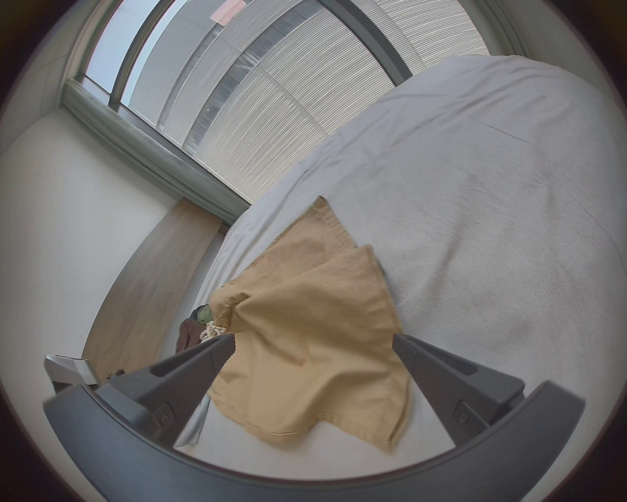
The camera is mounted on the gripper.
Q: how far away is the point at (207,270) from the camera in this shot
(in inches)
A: 42.7 inches
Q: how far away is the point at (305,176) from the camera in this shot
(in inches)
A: 23.9 inches
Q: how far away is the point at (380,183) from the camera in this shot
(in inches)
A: 10.6 inches
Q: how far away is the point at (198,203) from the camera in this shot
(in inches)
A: 45.2 inches
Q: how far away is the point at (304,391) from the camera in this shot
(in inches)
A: 6.0 inches
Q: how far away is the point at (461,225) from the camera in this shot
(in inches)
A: 5.3 inches
